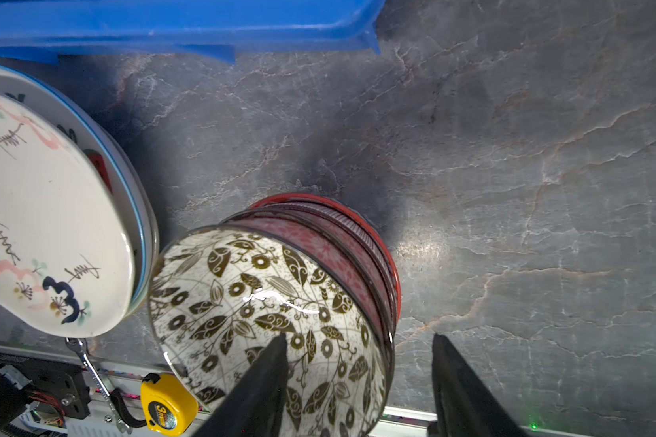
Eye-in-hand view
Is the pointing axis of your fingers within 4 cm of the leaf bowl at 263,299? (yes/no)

No

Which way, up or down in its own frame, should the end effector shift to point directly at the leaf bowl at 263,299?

Down

